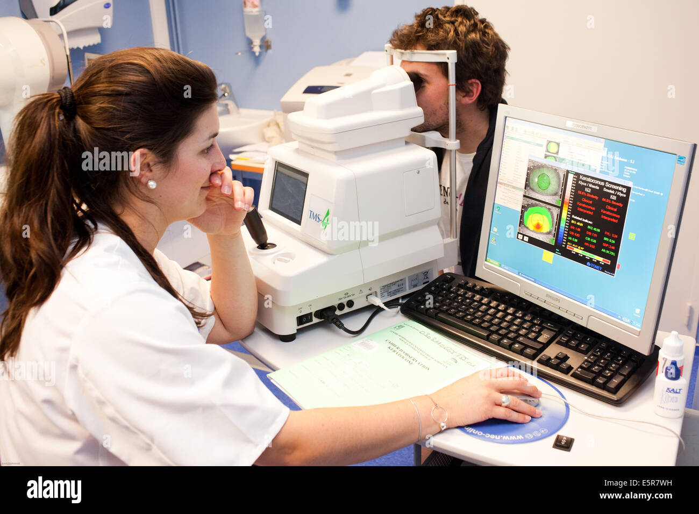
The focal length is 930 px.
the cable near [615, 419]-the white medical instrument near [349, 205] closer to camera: The cable
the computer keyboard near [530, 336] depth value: 4 ft
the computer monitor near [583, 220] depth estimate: 4 ft
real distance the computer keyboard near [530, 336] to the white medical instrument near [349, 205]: 1 ft
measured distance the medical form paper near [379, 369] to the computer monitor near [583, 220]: 1 ft
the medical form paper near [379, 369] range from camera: 4 ft
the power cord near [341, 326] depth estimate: 5 ft
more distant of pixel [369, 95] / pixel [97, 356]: Pixel [369, 95]
